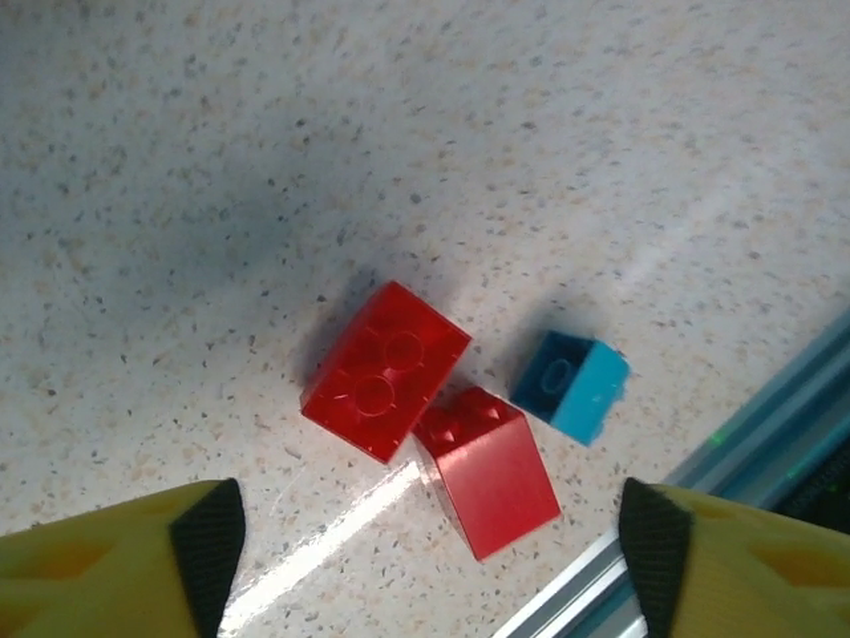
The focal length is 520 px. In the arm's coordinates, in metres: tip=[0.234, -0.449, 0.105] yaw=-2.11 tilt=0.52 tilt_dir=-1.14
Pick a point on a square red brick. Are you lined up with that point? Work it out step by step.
Square red brick: pixel (387, 371)
Where the gripper would land: (365, 420)
Error right in the picture ≈ 0.007 m
Error up in the picture ≈ 0.014 m
Picture right, in the arm's axes = (cos(yaw), sin(yaw)) = (cos(-2.11), sin(-2.11)) = (-0.513, -0.858)
Picture up, in the arm's axes = (-sin(yaw), cos(yaw)) = (0.858, -0.513)
Move = error right × picture right + error up × picture up = 0.007 × (-0.513, -0.858) + 0.014 × (0.858, -0.513) = (0.008, -0.013) m
New position = tip + move = (0.234, -0.449) + (0.008, -0.013) = (0.242, -0.462) m
Distance to move = √(0.008² + (-0.013)²) = 0.015 m
Lined up (within 0.02 m)? 0.015 < 0.02, so yes
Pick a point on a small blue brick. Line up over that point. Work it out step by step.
Small blue brick: pixel (574, 386)
Where the gripper would land: (365, 420)
Error right in the picture ≈ 0.066 m
Error up in the picture ≈ 0.009 m
Picture right, in the arm's axes = (cos(yaw), sin(yaw)) = (cos(-2.11), sin(-2.11)) = (-0.513, -0.858)
Picture up, in the arm's axes = (-sin(yaw), cos(yaw)) = (0.858, -0.513)
Move = error right × picture right + error up × picture up = 0.066 × (-0.513, -0.858) + 0.009 × (0.858, -0.513) = (-0.026, -0.061) m
New position = tip + move = (0.234, -0.449) + (-0.026, -0.061) = (0.208, -0.510) m
Distance to move = √((-0.026)² + (-0.061)²) = 0.066 m
Lined up to begin with (within 0.02 m)? 0.066 ≥ 0.02, so no
